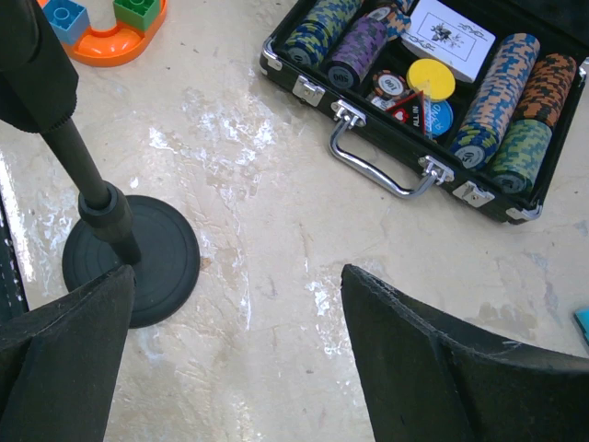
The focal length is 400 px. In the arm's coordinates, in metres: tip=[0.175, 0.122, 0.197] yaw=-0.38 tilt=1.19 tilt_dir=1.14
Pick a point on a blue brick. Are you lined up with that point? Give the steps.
Blue brick: at (65, 18)
Where the gripper would land if lowered vertically: (205, 343)
Error right in the image ≈ -0.136 m
Error up in the image ≈ 0.269 m
Image right, in the arm's axes = (cos(yaw), sin(yaw)) = (cos(-0.38), sin(-0.38)) = (0.929, -0.371)
Image up, in the arm's axes = (-sin(yaw), cos(yaw)) = (0.371, 0.929)
Move = error right · image right + error up · image up = -0.136 · (0.929, -0.371) + 0.269 · (0.371, 0.929) = (-0.027, 0.300) m
New position = tip + move = (0.175, 0.122) + (-0.027, 0.300) = (0.148, 0.422) m
Distance to move = √((-0.027)² + 0.300²) = 0.301 m
Lined up (within 0.02 m)? 0.301 ≥ 0.02, so no
